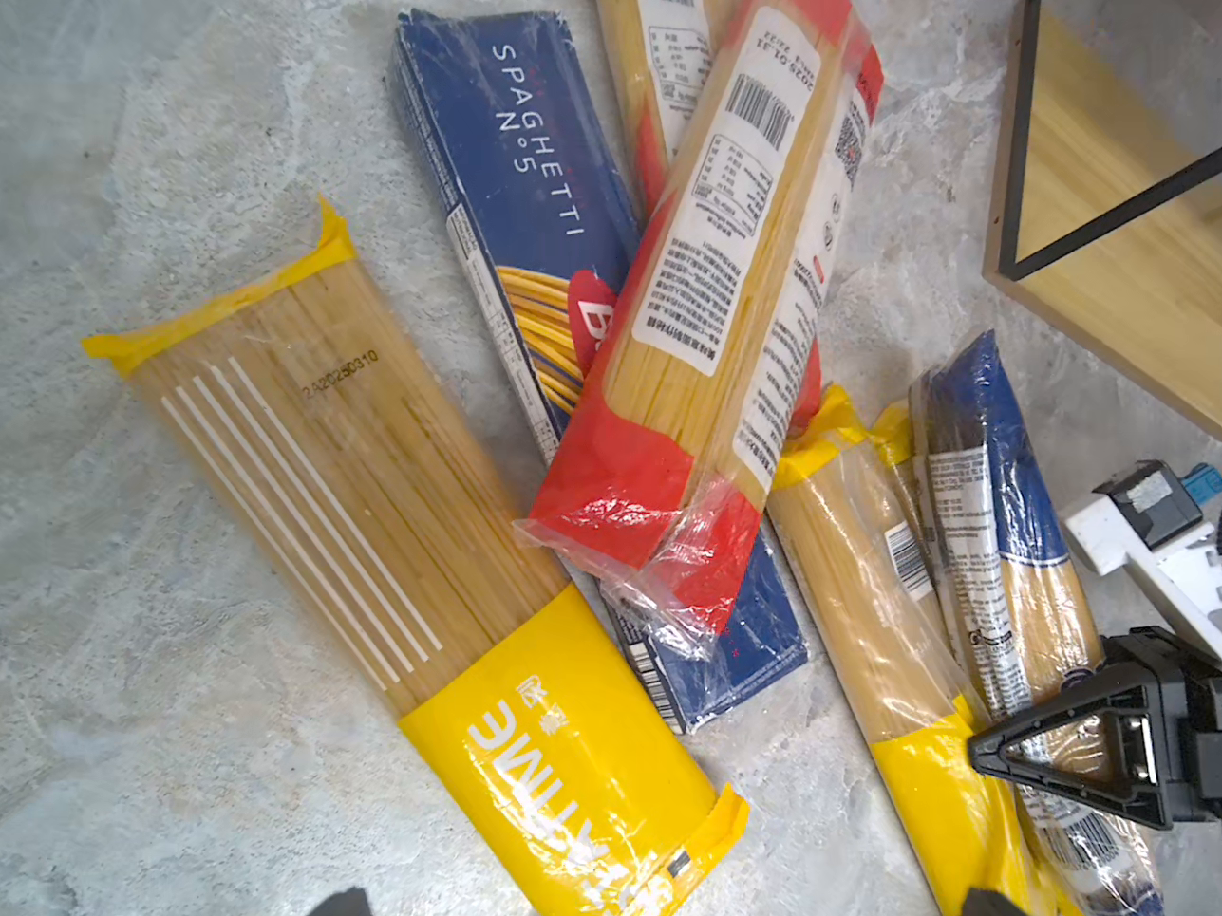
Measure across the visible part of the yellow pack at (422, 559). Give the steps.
Real size ≈ 25.2 cm
Opposite edges: (223, 297), (682, 900)
Size in the image = √((682 - 223)² + (900 - 297)²) = 758 px
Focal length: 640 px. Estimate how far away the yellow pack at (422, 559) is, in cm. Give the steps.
Distance = focal length · real size / size in the image = 640 · 25.2 / 758 = 21.3 cm
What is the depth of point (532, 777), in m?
0.225
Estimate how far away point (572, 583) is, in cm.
24.3
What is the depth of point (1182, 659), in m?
0.285
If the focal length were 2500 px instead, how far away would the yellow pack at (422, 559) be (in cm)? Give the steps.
Distance = focal length · real size / size in the image = 2500 · 25.2 / 758 = 83.1 cm
